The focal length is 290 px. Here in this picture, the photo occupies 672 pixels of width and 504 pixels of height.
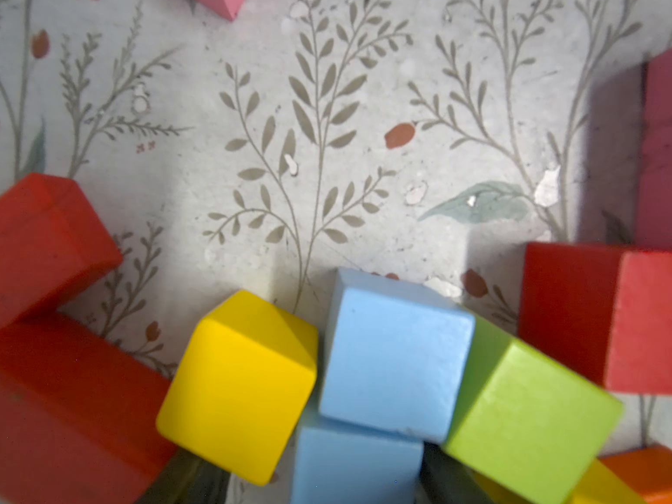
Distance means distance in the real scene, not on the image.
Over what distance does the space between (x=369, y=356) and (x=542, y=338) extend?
0.059m

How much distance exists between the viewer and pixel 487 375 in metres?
0.068

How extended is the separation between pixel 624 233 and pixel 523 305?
0.038m

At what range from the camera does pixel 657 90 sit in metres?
0.093

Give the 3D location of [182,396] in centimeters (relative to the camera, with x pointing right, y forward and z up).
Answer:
(-3.6, 6.7, -3.2)

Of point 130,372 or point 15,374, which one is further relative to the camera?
point 130,372

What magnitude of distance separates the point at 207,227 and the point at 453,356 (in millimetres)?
83

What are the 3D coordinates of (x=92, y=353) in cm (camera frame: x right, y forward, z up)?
(-7.9, 9.1, -3.1)

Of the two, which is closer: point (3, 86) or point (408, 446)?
point (408, 446)

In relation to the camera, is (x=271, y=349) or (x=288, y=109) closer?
(x=271, y=349)

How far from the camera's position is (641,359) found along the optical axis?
0.245 ft

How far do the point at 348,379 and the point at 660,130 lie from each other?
0.370 feet

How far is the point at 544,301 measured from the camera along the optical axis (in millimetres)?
91

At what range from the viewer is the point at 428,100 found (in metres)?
0.096

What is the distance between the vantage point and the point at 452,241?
99 mm

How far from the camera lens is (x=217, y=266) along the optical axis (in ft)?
0.325

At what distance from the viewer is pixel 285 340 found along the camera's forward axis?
2.98 inches
